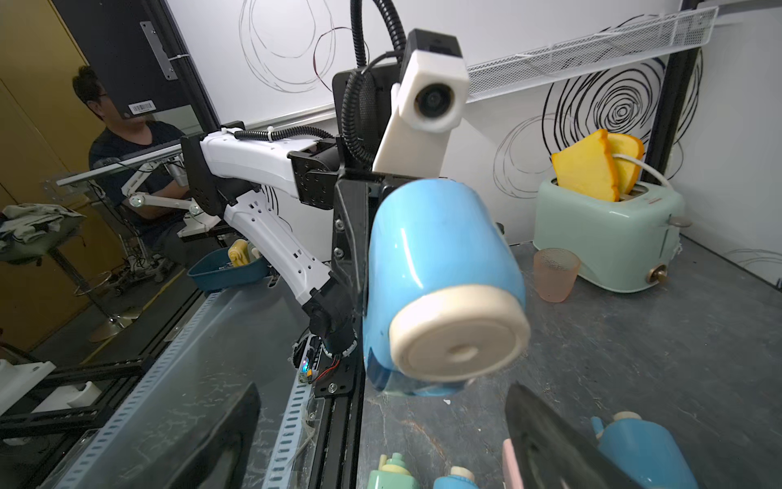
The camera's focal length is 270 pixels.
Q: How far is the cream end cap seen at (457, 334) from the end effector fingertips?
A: About 3.4 centimeters.
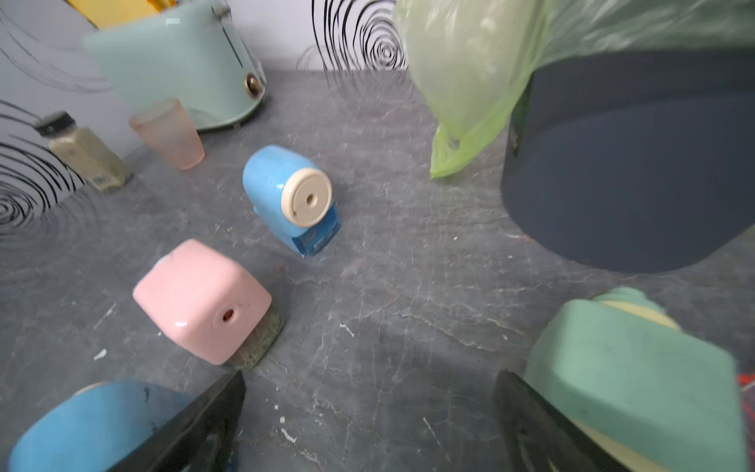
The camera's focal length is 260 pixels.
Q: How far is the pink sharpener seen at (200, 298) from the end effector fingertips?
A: About 12.1 centimeters.
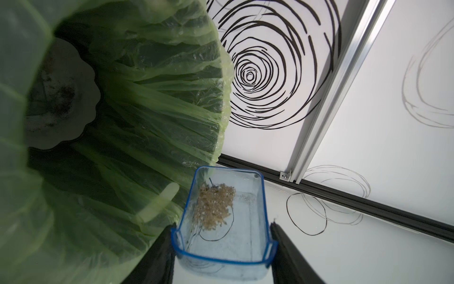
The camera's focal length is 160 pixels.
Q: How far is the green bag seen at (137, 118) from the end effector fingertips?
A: About 21.2 centimeters.
